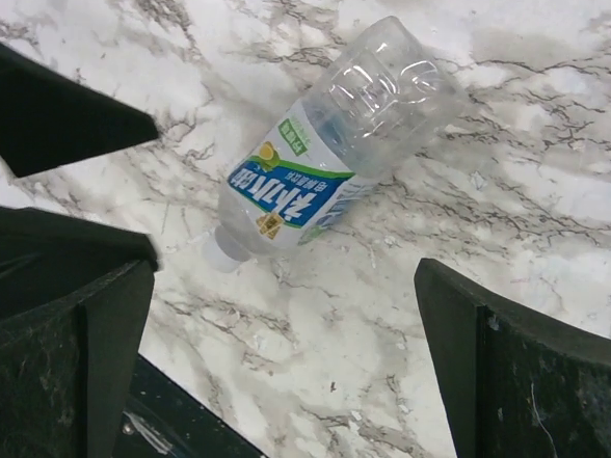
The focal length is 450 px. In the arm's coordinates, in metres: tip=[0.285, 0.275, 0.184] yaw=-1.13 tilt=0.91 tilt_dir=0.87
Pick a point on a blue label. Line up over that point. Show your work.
Blue label: pixel (290, 188)
Going straight down, the gripper lands at: (406, 221)
Gap right in the picture ~ -0.052 m
Gap up in the picture ~ 0.023 m
Picture right, in the arm's axes = (cos(yaw), sin(yaw)) = (cos(-1.13), sin(-1.13)) = (0.427, -0.904)
Picture up, in the arm's axes = (-sin(yaw), cos(yaw)) = (0.904, 0.427)
Move = gap right * picture right + gap up * picture up = -0.052 * (0.427, -0.904) + 0.023 * (0.904, 0.427) = (-0.001, 0.057) m
New position = tip + move = (0.285, 0.275) + (-0.001, 0.057) = (0.284, 0.332) m
Distance to move = sqrt((-0.001)**2 + 0.057**2) = 0.057 m
Lined up before moving (within 0.02 m)? 0.057 >= 0.02, so no
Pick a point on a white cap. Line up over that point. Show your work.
White cap: pixel (222, 263)
Going straight down, the gripper lands at: (406, 221)
Gap right in the picture ~ -0.140 m
Gap up in the picture ~ -0.038 m
Picture right, in the arm's axes = (cos(yaw), sin(yaw)) = (cos(-1.13), sin(-1.13)) = (0.427, -0.904)
Picture up, in the arm's axes = (-sin(yaw), cos(yaw)) = (0.904, 0.427)
Move = gap right * picture right + gap up * picture up = -0.140 * (0.427, -0.904) + (-0.038) * (0.904, 0.427) = (-0.094, 0.110) m
New position = tip + move = (0.285, 0.275) + (-0.094, 0.110) = (0.191, 0.385) m
Distance to move = sqrt((-0.094)**2 + 0.110**2) = 0.145 m
Lined up before moving (within 0.02 m)? 0.145 >= 0.02, so no
